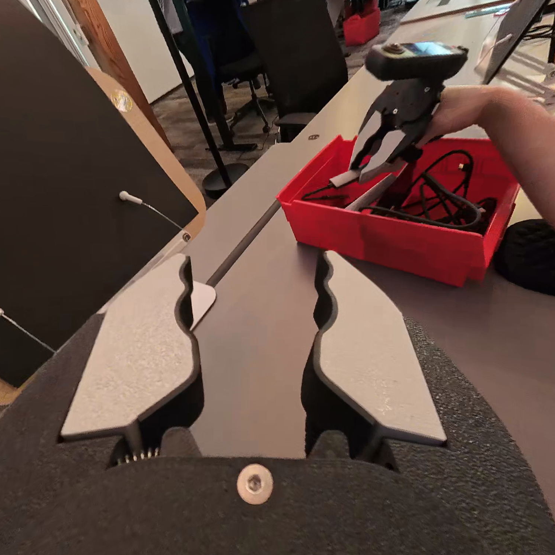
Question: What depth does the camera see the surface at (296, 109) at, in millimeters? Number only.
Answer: 1356

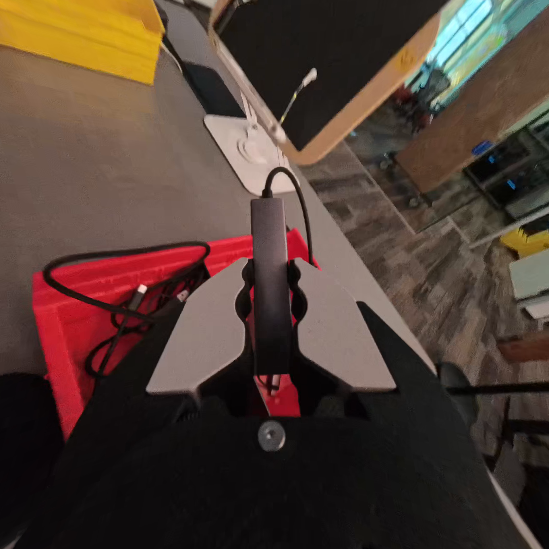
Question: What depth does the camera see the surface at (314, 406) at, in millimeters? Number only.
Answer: 234

